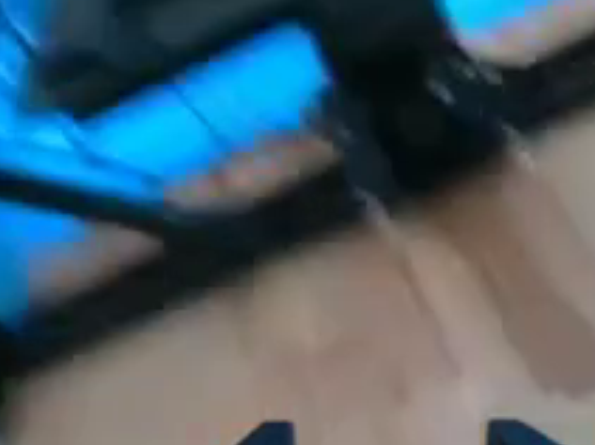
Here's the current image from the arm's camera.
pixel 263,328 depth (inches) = 24.7
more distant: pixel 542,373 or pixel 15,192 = pixel 15,192
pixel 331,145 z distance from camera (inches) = 28.0
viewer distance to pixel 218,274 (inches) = 27.0
